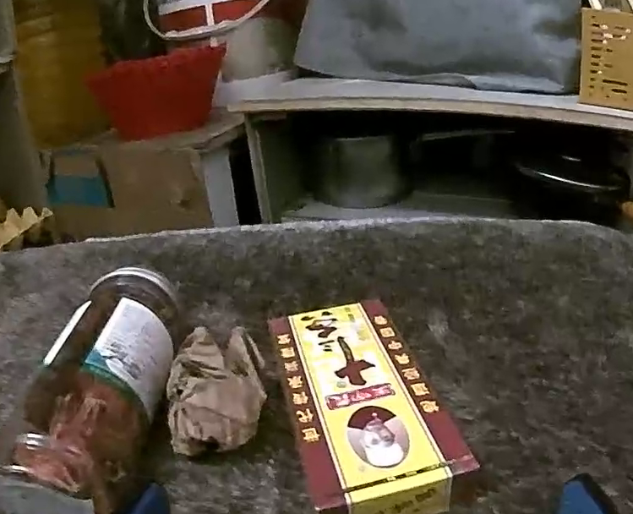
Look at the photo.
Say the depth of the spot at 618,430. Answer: It's about 182 mm away.
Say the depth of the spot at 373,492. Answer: It's about 159 mm away.
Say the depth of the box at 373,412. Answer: It's about 193 mm away.
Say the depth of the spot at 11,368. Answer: It's about 286 mm away.
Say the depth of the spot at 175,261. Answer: It's about 366 mm away.
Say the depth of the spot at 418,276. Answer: It's about 317 mm away.
